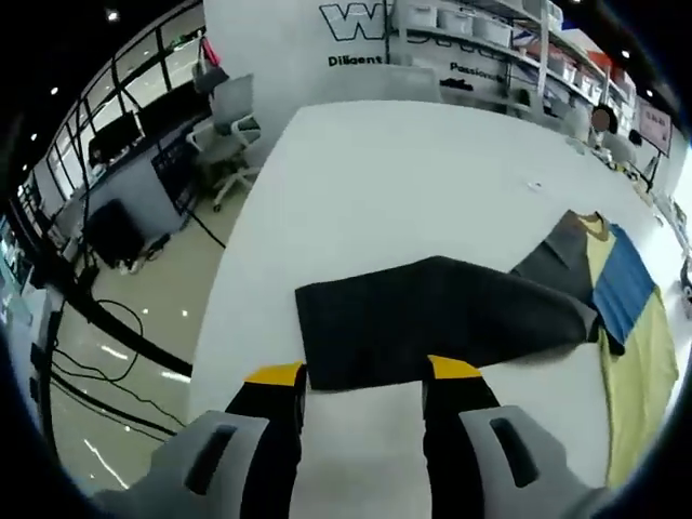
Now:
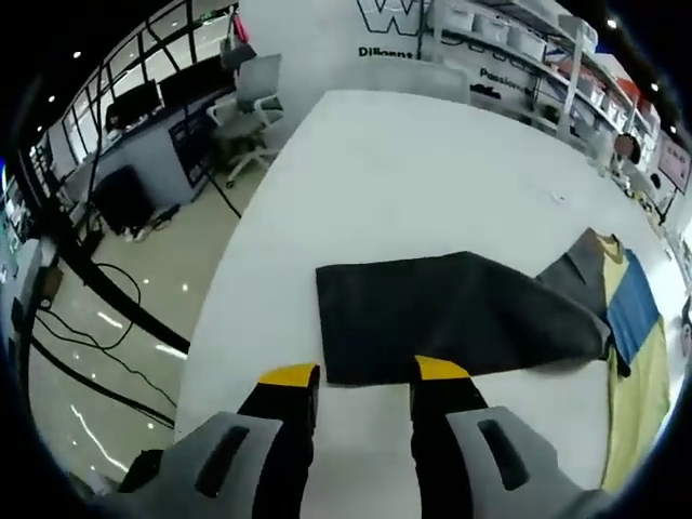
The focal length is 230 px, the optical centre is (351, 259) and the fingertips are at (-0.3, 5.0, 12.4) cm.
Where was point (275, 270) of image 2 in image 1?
[263, 294]
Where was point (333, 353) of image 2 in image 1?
[315, 364]
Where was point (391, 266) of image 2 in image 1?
[365, 279]
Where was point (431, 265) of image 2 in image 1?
[404, 273]
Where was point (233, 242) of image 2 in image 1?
[220, 269]
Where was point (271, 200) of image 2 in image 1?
[254, 224]
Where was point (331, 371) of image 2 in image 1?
[316, 378]
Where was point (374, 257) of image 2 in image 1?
[349, 273]
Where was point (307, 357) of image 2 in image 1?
[293, 360]
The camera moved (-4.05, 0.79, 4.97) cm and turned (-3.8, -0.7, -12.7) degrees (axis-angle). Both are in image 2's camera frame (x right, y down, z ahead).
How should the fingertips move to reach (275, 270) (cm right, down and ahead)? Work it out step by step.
Same point in image 1: (263, 294)
Lens distortion: too large to triangulate
Depth ≈ 17.7 cm
Right of the camera ≈ -6.1 cm
Down from the camera ≈ 0.9 cm
From the fingertips = (right, down, depth) - fingertips = (-6.1, 0.9, 17.7) - (-0.3, 5.0, 12.4) = (-5.8, -4.1, 5.3) cm
Would the fingertips close on that exact spot? no
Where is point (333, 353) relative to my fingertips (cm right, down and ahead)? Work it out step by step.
Same point in image 1: (315, 364)
Lens distortion: too large to triangulate
Depth ≈ 13.7 cm
Right of the camera ≈ -1.1 cm
Down from the camera ≈ 6.0 cm
From the fingertips = (right, down, depth) - fingertips = (-1.1, 6.0, 13.7) - (-0.3, 5.0, 12.4) = (-0.8, 1.0, 1.3) cm
Would the fingertips close on that exact spot? maybe
